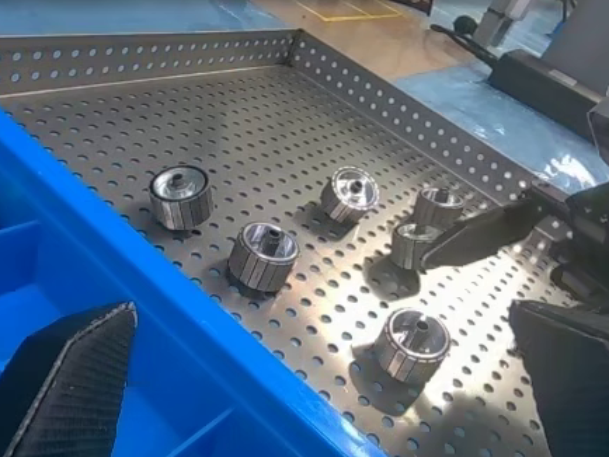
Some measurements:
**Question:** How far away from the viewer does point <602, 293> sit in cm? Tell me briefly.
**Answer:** Roughly 28.3 cm.

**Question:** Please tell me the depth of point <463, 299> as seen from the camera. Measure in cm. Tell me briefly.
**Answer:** Somewhere near 37.6 cm.

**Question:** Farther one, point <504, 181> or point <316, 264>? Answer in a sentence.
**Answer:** Point <504, 181> is more distant.

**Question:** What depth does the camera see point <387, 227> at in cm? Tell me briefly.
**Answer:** Looks like 41.3 cm.

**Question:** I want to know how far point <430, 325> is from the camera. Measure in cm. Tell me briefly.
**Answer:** Approximately 29.5 cm.

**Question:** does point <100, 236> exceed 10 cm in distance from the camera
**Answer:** yes

